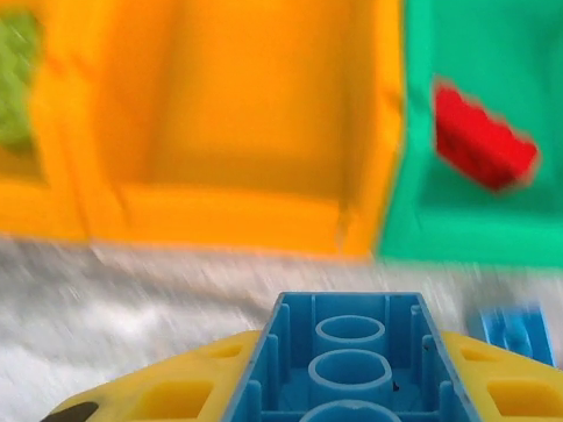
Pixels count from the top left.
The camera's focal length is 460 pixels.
If the arm on the image's right takes whichever of the two is further right, which does it take, the blue brick at 344,367 or the red brick at 482,147? the red brick
Splitting the image down the middle, would the right piece hold less or more of the lime brick at 1,77 than the left piece? less
If a detector's box slid from the red brick at 482,147 onto the lime brick at 1,77 by mistake, did it slide left or right? left
If this photo were rotated 180 degrees, which would then sit nearer the bottom edge, the blue brick at 344,367 or the red brick at 482,147? the red brick
